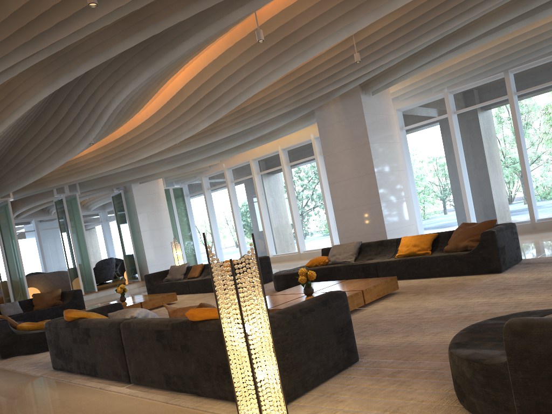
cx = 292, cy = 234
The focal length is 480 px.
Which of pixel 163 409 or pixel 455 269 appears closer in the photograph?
pixel 163 409

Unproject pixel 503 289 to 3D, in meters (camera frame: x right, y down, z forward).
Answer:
(2.30, 0.60, 5.23)

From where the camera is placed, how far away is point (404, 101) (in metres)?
11.9

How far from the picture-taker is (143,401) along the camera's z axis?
3770 millimetres

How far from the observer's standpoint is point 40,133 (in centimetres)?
987

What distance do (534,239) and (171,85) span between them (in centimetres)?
741

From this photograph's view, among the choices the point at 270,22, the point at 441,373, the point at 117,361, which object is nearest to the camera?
the point at 441,373

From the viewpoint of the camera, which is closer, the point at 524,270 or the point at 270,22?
the point at 524,270

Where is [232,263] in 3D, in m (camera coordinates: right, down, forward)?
(-0.29, 0.14, 2.29)

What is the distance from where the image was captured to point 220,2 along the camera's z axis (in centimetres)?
533

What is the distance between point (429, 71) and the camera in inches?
419

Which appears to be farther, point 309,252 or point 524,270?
point 309,252

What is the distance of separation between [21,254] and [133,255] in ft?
24.6

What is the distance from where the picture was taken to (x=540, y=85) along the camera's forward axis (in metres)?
9.94

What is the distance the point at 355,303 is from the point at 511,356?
11.8ft

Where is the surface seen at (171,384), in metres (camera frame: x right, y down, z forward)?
(-0.96, 1.18, 3.78)

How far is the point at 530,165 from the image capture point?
10373mm

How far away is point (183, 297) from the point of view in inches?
416

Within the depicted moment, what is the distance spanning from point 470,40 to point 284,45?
3.37 metres

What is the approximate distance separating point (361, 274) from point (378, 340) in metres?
3.55

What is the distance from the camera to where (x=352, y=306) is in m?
5.47

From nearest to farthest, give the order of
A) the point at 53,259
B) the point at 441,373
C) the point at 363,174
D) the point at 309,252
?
the point at 441,373, the point at 363,174, the point at 309,252, the point at 53,259

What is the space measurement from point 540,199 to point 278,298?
278 inches
